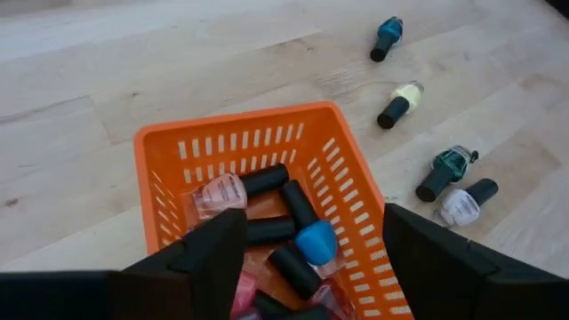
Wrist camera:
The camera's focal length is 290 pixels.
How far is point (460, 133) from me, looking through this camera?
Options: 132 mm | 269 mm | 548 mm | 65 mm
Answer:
269 mm
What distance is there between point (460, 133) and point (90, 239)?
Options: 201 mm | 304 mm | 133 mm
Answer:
304 mm
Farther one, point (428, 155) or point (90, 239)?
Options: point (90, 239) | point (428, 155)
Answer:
point (428, 155)
